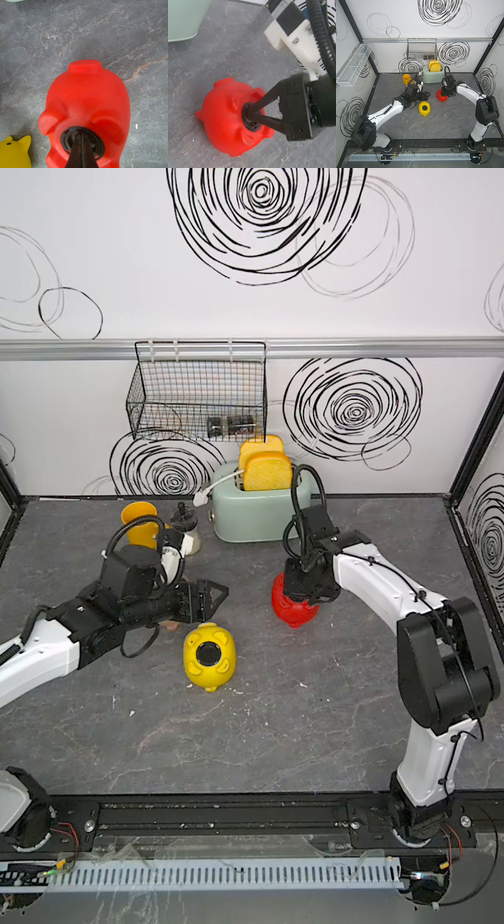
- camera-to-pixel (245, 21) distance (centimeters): 60.1
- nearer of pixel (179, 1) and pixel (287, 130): pixel (287, 130)
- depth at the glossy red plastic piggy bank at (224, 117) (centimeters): 26.2
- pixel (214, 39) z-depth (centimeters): 46.6
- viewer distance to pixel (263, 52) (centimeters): 57.8
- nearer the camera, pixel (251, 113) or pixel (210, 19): pixel (251, 113)
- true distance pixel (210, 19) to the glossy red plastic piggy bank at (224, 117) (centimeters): 31.7
